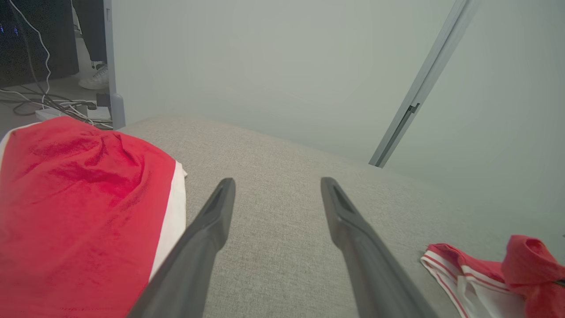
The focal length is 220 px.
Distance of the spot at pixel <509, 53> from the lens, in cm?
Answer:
62.6
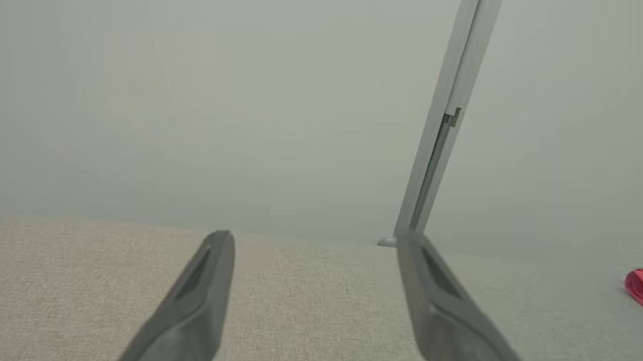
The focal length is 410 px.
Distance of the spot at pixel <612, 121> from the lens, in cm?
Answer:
78.2
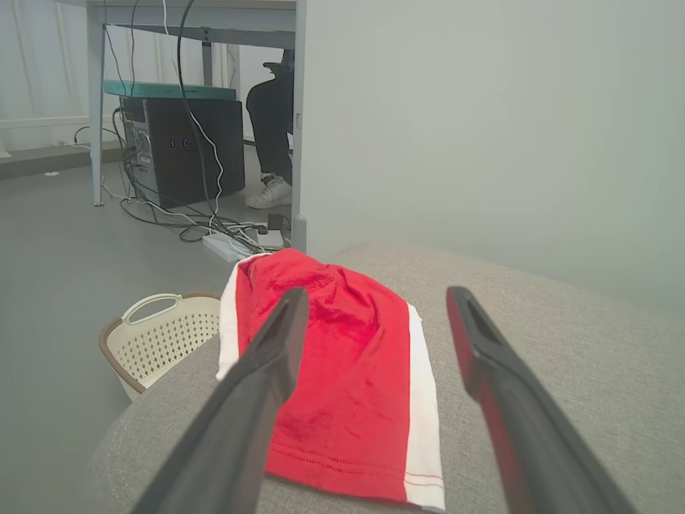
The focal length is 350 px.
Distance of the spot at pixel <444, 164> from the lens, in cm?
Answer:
78.2
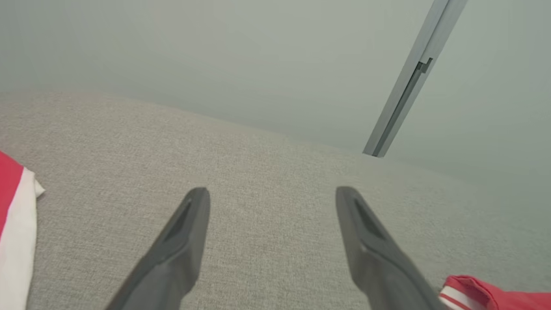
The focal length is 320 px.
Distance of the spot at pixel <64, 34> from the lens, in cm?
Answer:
66.4
